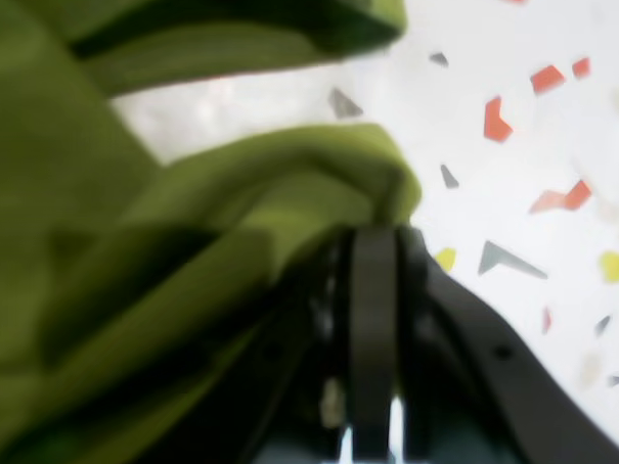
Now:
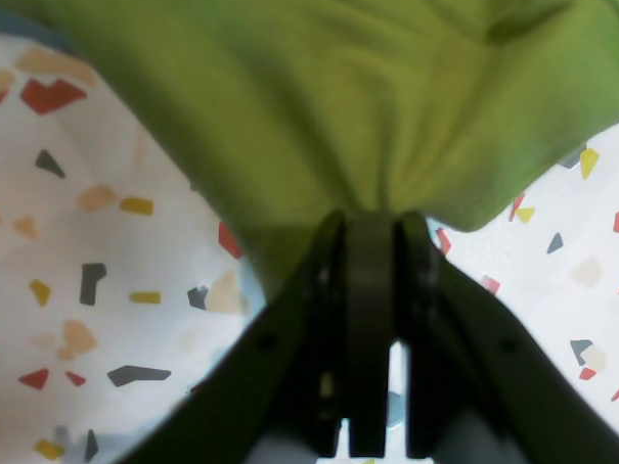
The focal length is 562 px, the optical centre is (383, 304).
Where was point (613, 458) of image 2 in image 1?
on the gripper
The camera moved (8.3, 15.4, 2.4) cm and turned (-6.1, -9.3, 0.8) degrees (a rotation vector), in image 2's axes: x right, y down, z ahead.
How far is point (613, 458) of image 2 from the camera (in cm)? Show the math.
In image 1: it moves with the camera, so can't triangulate
Depth: about 6.4 cm
